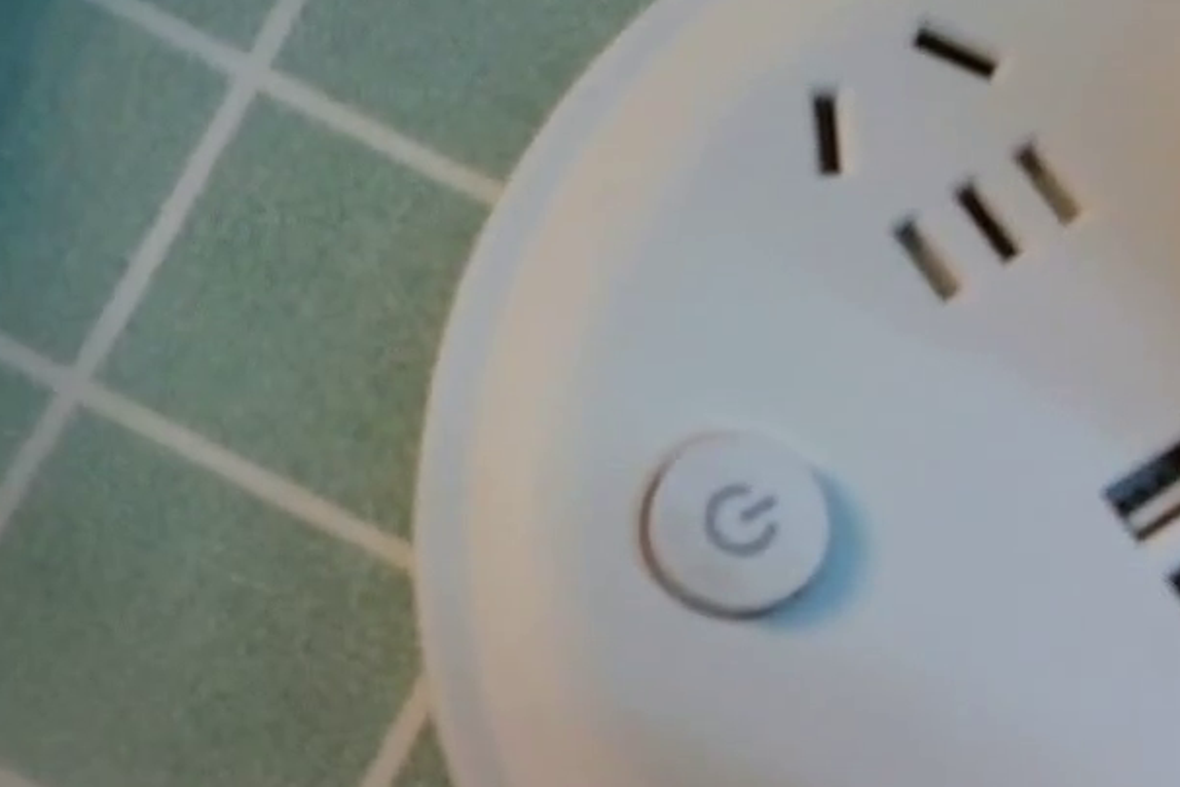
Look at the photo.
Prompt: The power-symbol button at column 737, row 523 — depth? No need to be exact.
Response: 0.14 m

